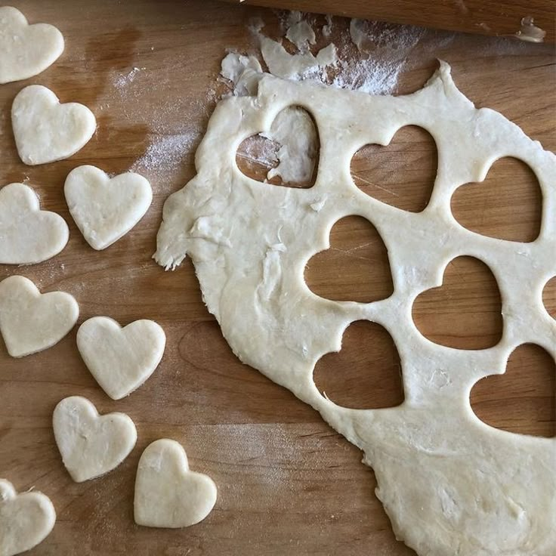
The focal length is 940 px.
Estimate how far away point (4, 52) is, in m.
0.625
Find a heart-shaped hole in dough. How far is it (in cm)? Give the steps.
Position in the image: (461, 307)
Endpoints: (441, 344), (485, 264)
Span in the image = √((485 - 441)² + (344 - 264)²) = 91 px
Actual span ≈ 5.8 cm
Distance = focal length · actual span / span in the image = 940 · 5.8 / 91 = 59.9 cm
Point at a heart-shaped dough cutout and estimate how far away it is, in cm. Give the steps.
Position in the image: (120, 353)
Endpoints: (77, 347), (162, 357)
Span in the image = √((162 - 77)² + (357 - 347)²) = 86 px
Actual span ≈ 5.4 cm
Distance = focal length · actual span / span in the image = 940 · 5.4 / 86 = 59.0 cm
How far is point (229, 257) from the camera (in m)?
0.604
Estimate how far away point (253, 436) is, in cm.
59.8
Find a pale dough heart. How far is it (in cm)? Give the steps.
Position in the image: (171, 488)
Endpoints: (149, 445), (189, 525)
Span in the image = √((189 - 149)² + (525 - 445)²) = 89 px
Actual span ≈ 5.6 cm
Distance = focal length · actual span / span in the image = 940 · 5.6 / 89 = 59.1 cm
